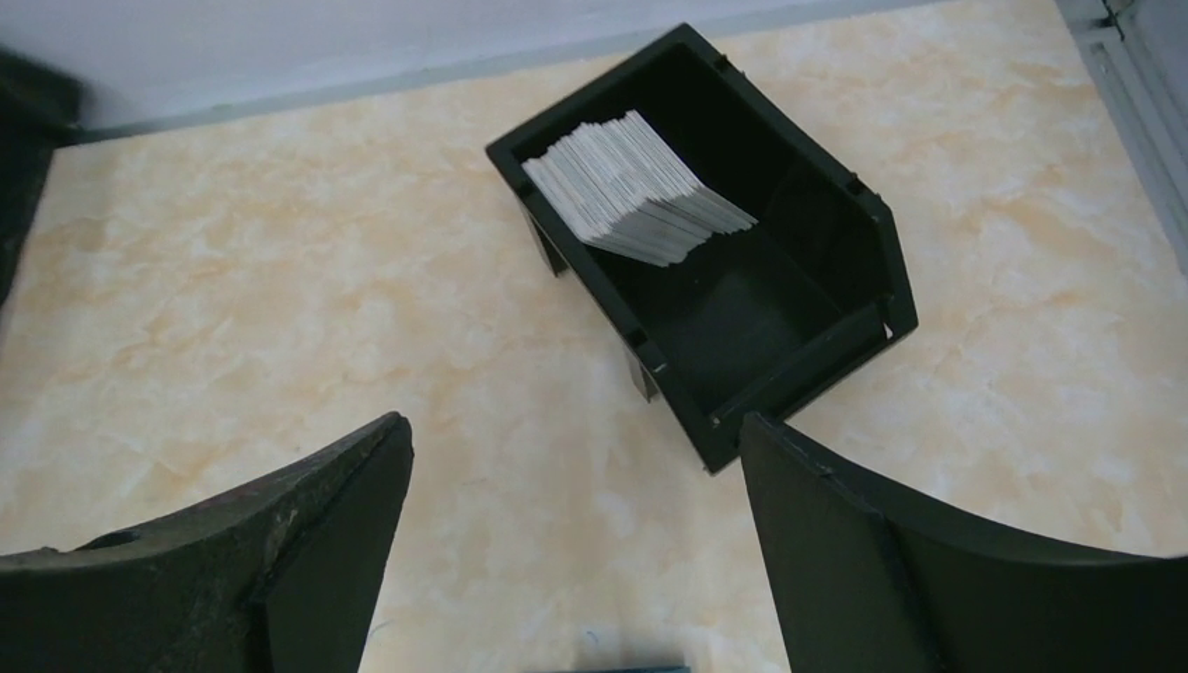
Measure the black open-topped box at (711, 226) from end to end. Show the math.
Physical span: about 18.1 cm
Opposite edges: (601, 75), (827, 386)
Span in pixels = sqrt((827 - 601)^2 + (386 - 75)^2) = 384 px
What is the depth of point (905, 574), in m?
0.075
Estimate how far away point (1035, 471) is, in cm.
27.8
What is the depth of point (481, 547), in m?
0.301
